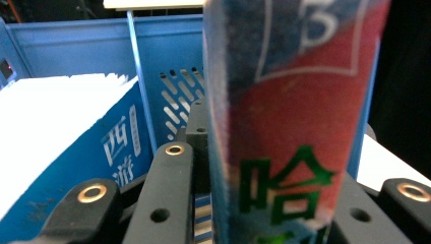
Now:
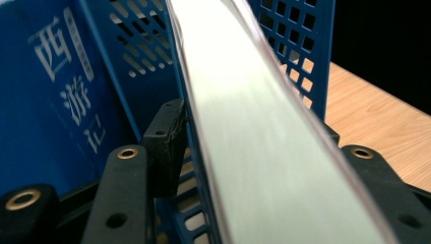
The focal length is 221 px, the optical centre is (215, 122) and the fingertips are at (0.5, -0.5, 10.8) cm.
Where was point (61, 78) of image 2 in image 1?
[116, 161]
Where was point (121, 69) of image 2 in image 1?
[162, 135]
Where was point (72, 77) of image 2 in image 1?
[124, 158]
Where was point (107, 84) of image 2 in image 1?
[148, 156]
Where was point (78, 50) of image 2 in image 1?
[133, 134]
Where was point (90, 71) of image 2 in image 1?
[139, 148]
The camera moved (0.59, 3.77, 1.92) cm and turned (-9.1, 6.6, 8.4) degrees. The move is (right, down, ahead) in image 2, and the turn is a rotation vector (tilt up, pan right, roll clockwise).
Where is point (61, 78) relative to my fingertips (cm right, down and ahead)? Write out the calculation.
In image 1: (116, 161)
Lens distortion: small
Without the rotation = (116, 161) rotated by (9.1, -6.6, -8.4) degrees = (91, 143)
Parallax in y = 143 - 78 = 65 px
Pixels from centre = 143 - 122 = 21 px
Depth = (focal length * move down - pixels from centre * move ahead) / parallax = (221 * 3.77 - 21 * 1.92) / 65 = (833.17 - 40.32) / 65 = 792.85 / 65 = 12.2 cm
Right of the camera = (x - centre x) * depth / focal length = (61 - 215) * 12.2 / 221 = -8.5 cm
Down from the camera = (y - centre y) * depth / focal length = (78 - 122) * 12.2 / 221 = -2.4 cm
From the fingertips = (right, down, depth) - fingertips = (-8.5, -2.4, 12.2) - (0.5, -0.5, 10.8) = (-9.0, -1.9, 1.4) cm
If I closed now, would that point be between the fingertips? no
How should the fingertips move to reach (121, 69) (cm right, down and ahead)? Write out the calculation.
In image 1: (162, 135)
Lens distortion: small
Without the rotation = (162, 135) rotated by (9.1, -6.6, -8.4) degrees = (134, 110)
Parallax in y = 110 - 69 = 41 px
Pixels from centre = 110 - 122 = -12 px
Depth = (focal length * move down - pixels from centre * move ahead) / parallax = (221 * 3.77 - (-12) * 1.92) / 41 = (833.17 - (-23.04)) / 41 = 856.21 / 41 = 20.9 cm
Right of the camera = (x - centre x) * depth / focal length = (121 - 215) * 20.9 / 221 = -8.9 cm
Down from the camera = (y - centre y) * depth / focal length = (69 - 122) * 20.9 / 221 = -5.0 cm
From the fingertips = (right, down, depth) - fingertips = (-8.9, -5.0, 20.9) - (0.5, -0.5, 10.8) = (-9.4, -4.5, 10.1) cm
If I closed now, would that point be between the fingertips? no
